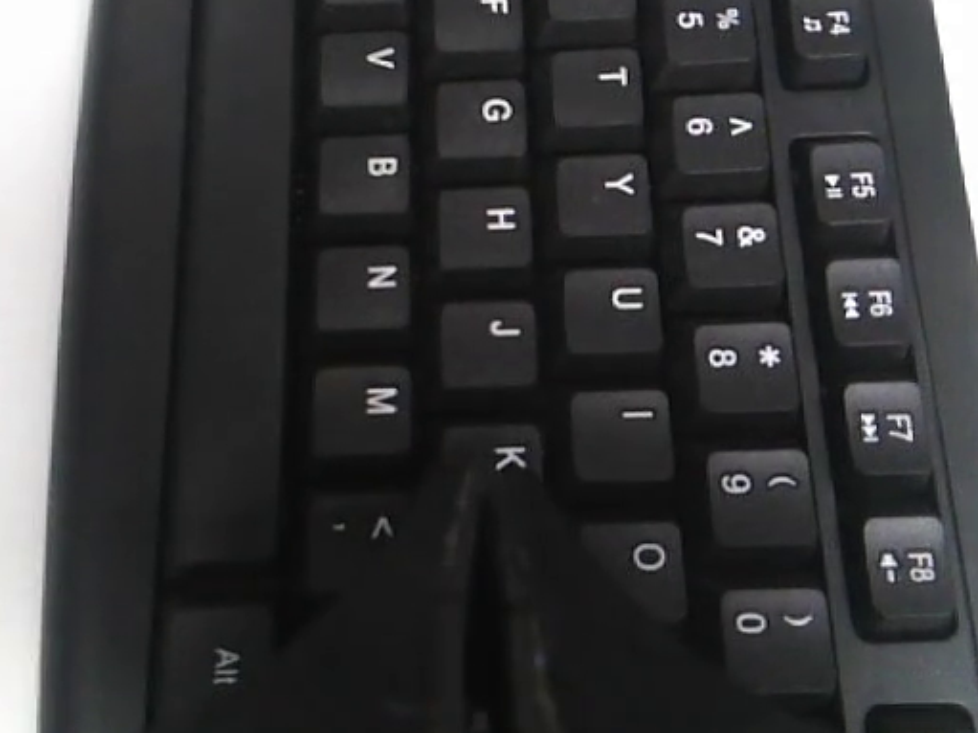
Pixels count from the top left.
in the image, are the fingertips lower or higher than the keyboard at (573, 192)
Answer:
Lower
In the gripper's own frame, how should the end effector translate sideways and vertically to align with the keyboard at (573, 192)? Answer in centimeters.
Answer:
Right: 1.5 centimeters / up: 4.1 centimeters
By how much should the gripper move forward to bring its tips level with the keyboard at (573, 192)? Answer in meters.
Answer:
0.046 meters
